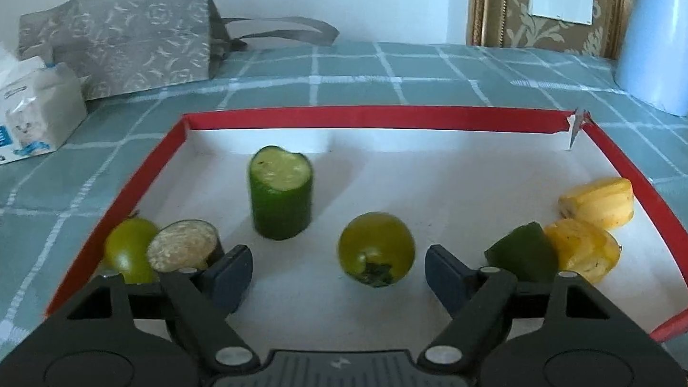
(1) the green fruit @ (376, 247) how wide
A) 2.3 cm B) 4.9 cm C) 1.6 cm D) 3.4 cm
Solution: D
(2) At what distance from the camera does the green fruit @ (376, 247) appear?
A) 3.3 cm B) 14.7 cm C) 6.9 cm D) 1.5 cm
Solution: B
